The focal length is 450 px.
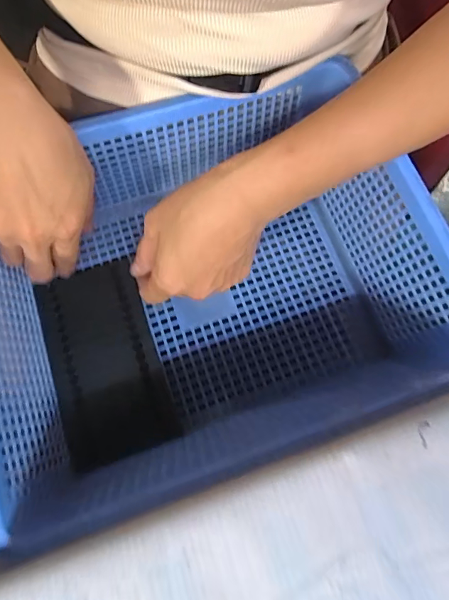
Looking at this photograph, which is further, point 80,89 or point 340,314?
point 340,314

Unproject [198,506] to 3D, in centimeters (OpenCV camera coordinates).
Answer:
(-1.3, 9.3, 22.7)

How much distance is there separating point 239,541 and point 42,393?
0.172 meters

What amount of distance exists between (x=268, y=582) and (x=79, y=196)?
8.68 inches

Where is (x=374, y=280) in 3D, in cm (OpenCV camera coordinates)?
(11.6, -1.8, 36.1)

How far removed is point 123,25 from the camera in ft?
0.775

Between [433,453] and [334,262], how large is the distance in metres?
0.179

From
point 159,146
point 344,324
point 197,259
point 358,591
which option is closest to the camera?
point 358,591

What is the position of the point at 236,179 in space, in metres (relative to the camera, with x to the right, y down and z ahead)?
(0.007, -0.072, 0.256)

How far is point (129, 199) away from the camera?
0.364 metres

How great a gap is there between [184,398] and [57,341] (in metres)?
0.107

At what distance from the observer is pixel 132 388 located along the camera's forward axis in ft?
1.125

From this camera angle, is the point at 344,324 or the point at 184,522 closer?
the point at 184,522

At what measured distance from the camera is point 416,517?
232 millimetres

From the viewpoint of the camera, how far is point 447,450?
0.788 ft

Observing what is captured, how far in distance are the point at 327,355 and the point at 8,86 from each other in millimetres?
289

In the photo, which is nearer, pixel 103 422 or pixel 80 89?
pixel 80 89

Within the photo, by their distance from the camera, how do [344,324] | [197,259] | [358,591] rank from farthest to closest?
[344,324], [197,259], [358,591]

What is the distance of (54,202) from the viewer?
259mm

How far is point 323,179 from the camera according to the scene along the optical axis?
0.846 feet

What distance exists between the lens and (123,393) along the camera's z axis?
13.46 inches

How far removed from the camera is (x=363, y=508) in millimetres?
231

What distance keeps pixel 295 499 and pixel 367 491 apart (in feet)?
0.114
